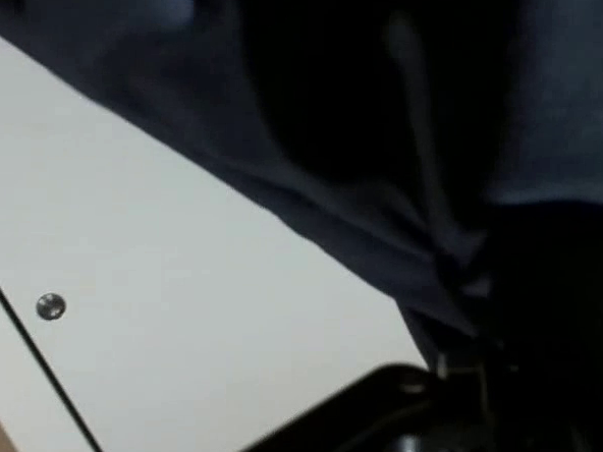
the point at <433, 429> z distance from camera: 12 cm
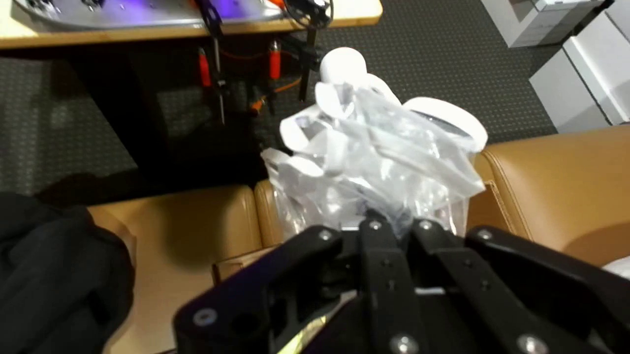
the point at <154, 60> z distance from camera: 139 cm
